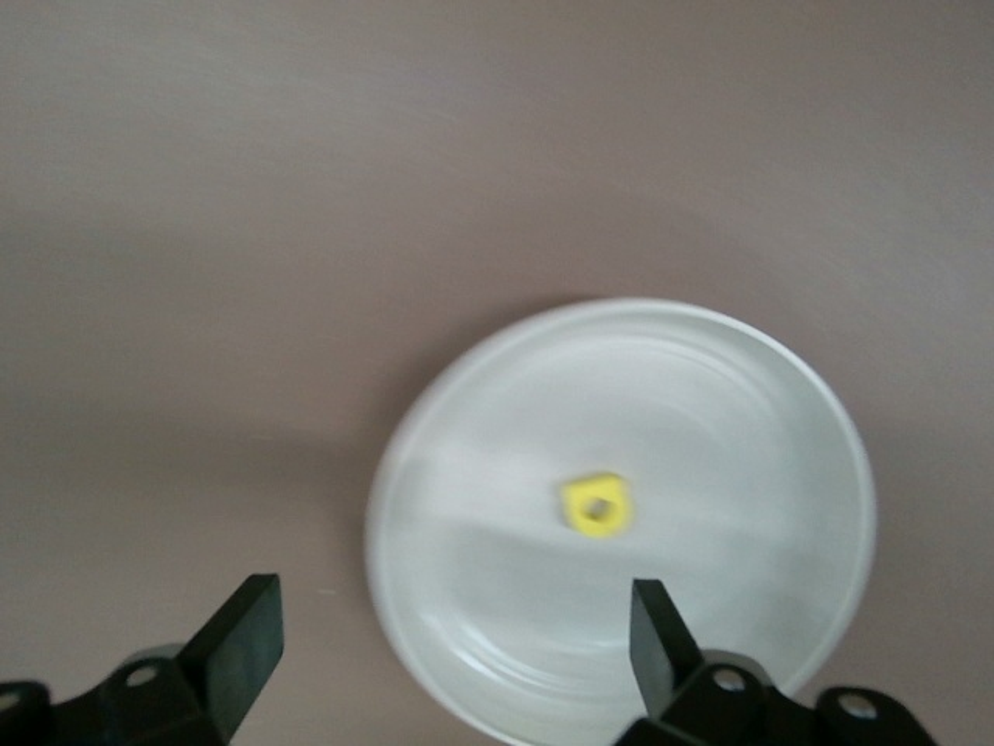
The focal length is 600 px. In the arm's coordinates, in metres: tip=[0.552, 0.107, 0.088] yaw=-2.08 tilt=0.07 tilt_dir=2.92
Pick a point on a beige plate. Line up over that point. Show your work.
Beige plate: pixel (746, 404)
Spot straight below the gripper: (468, 485)
Gap right in the picture ≈ 0.112 m
Gap up in the picture ≈ 0.032 m
Picture right, in the arm's axes = (cos(yaw), sin(yaw)) = (cos(-2.08), sin(-2.08)) = (-0.487, -0.873)
Picture up, in the arm's axes = (-sin(yaw), cos(yaw)) = (0.873, -0.487)
Move = gap right × picture right + gap up × picture up = 0.112 × (-0.487, -0.873) + 0.032 × (0.873, -0.487) = (-0.027, -0.113) m
Goal = tip + move = (0.552, 0.107) + (-0.027, -0.113) = (0.525, -0.006) m
Length of the move = √((-0.027)² + (-0.113)²) = 0.116 m
Lined up already (within 0.02 m)? 0.116 ≥ 0.02, so no
